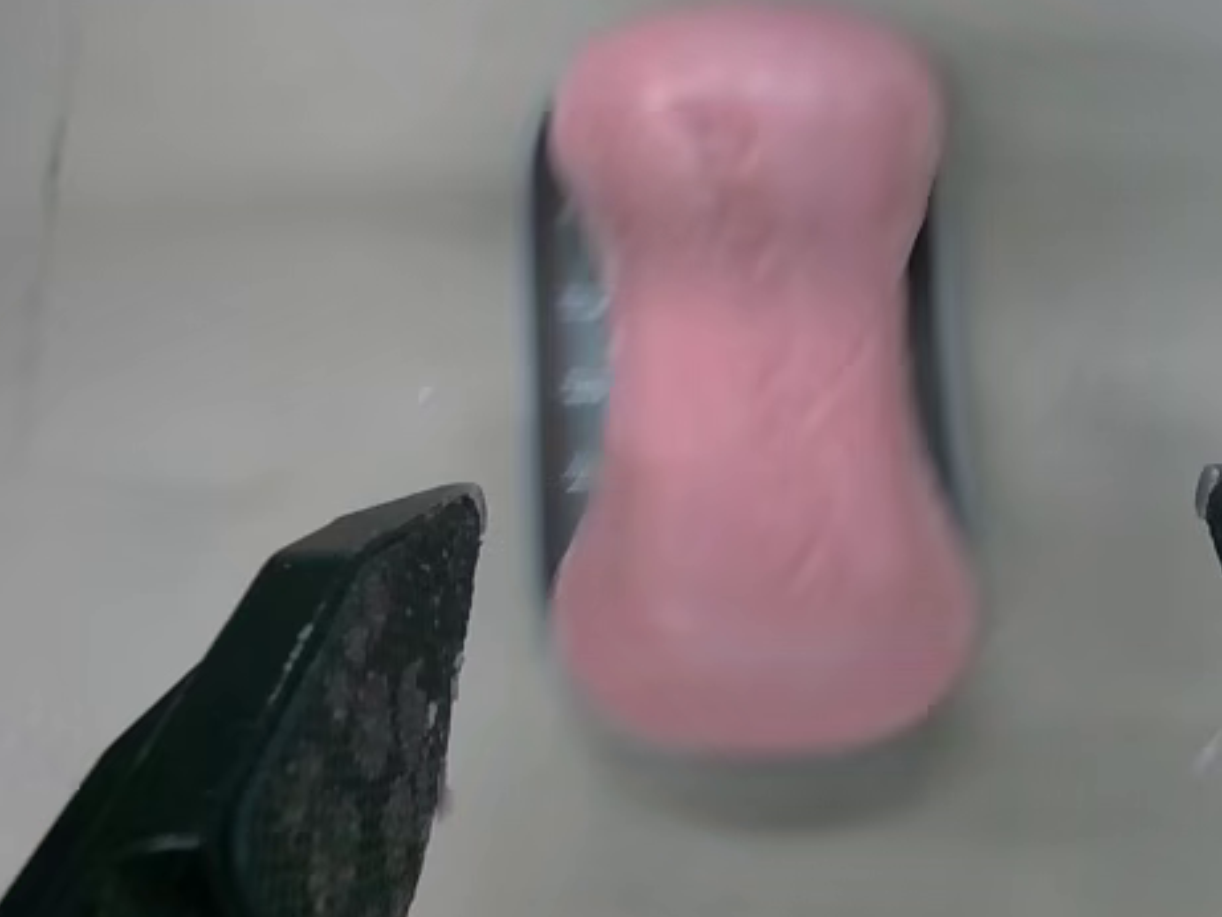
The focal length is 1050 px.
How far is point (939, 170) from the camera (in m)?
0.152
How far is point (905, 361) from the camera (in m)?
0.143
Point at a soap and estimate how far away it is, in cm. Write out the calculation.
Pixel: (754, 369)
Endpoints: (721, 5), (776, 756)
Size in the image = √((776 - 721)² + (756 - 5)²) = 753 px
Physical size ≈ 9.1 cm
Depth = focal length · physical size / size in the image = 1050 · 9.1 / 753 = 12.7 cm
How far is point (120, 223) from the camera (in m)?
0.148
